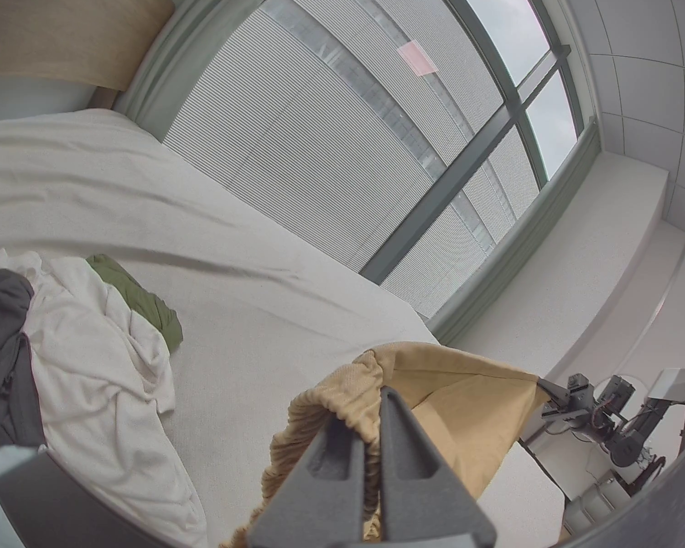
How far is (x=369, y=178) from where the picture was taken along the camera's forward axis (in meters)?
1.248

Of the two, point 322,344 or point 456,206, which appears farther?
point 456,206

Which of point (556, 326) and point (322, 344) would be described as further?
point (556, 326)

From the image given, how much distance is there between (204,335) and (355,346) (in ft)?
1.281

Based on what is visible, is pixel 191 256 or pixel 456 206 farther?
pixel 456 206

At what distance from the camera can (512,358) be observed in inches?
61.19

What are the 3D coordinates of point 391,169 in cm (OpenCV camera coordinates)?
(27.8, -59.9, 126.6)

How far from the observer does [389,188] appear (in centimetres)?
131.9

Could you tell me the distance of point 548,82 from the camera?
3.591 ft

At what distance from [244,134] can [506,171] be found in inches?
67.91

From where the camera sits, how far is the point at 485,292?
5.738 feet

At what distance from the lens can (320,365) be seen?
46.2 centimetres

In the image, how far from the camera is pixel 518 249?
162.8 centimetres

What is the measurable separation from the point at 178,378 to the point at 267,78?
1.167 meters

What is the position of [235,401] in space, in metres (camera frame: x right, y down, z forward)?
(-0.144, 0.168, 0.280)

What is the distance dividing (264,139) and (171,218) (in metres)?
0.709

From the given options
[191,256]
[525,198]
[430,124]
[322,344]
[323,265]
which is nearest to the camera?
[191,256]

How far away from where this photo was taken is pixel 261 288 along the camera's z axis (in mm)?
539

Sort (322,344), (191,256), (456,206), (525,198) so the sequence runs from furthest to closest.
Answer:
(525,198) → (456,206) → (322,344) → (191,256)

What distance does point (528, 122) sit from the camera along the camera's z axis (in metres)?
1.256

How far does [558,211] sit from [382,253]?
1744mm

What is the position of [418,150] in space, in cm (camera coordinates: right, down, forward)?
(44.3, -73.4, 124.8)

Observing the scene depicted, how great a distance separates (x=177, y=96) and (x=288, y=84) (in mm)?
482
